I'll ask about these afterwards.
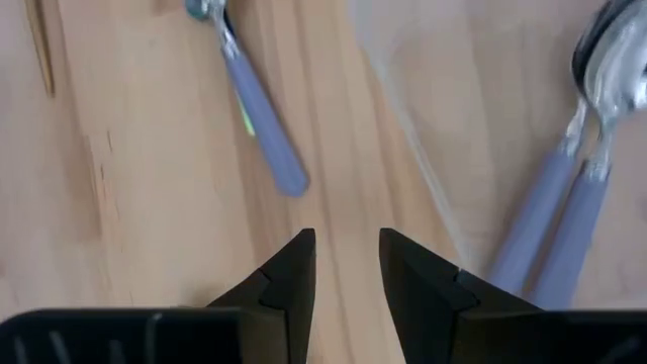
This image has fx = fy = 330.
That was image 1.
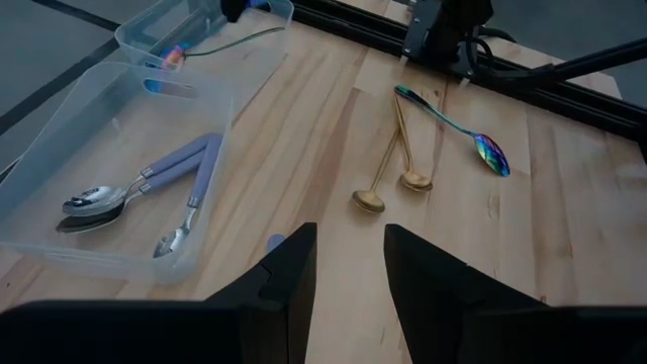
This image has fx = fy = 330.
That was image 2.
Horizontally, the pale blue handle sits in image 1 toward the right.
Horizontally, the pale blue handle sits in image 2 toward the left.
